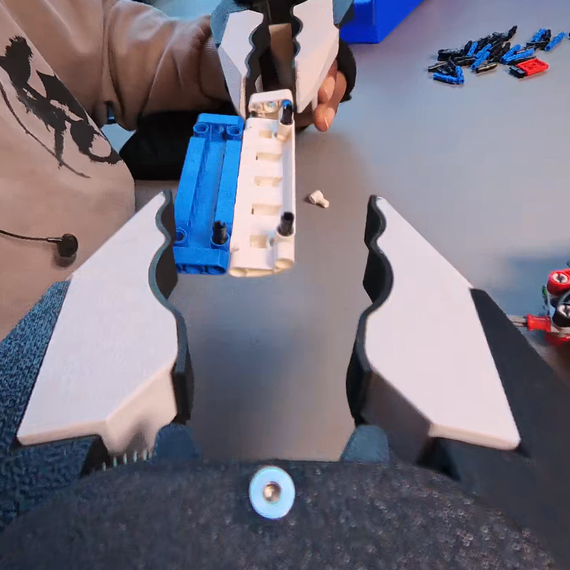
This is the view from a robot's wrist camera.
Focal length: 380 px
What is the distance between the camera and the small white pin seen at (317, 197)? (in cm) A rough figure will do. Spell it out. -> Twenty-seven centimetres
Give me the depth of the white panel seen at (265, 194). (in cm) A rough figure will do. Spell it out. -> Fifteen centimetres
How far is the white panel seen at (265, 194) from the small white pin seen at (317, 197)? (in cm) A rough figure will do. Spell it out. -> Twelve centimetres
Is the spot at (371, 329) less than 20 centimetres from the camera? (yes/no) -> Yes
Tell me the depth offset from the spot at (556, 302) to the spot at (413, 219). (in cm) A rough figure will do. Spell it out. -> Seven centimetres
